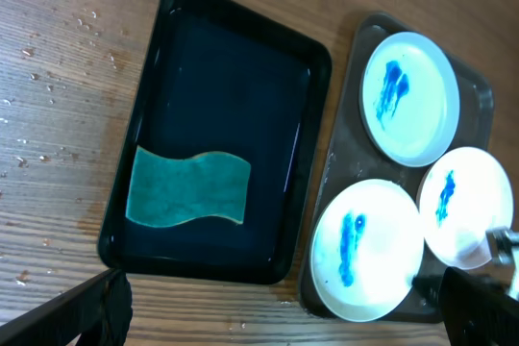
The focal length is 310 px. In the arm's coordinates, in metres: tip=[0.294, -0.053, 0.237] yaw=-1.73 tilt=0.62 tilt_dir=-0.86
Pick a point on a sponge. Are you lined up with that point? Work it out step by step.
Sponge: pixel (189, 187)
Going straight down, the gripper lands at: (186, 209)
Error right in the picture ≈ 0.003 m
Error up in the picture ≈ 0.021 m
Picture right, in the arm's axes = (cos(yaw), sin(yaw)) = (cos(-1.73), sin(-1.73)) = (-0.159, -0.987)
Picture up, in the arm's axes = (-sin(yaw), cos(yaw)) = (0.987, -0.159)
Move = error right · picture right + error up · picture up = 0.003 · (-0.159, -0.987) + 0.021 · (0.987, -0.159) = (0.020, -0.006) m
Goal = tip + move = (0.294, -0.053) + (0.020, -0.006) = (0.314, -0.059) m
Length of the move = √(0.020² + (-0.006)²) = 0.021 m
Lined up (within 0.02 m)? 0.021 ≥ 0.02, so no
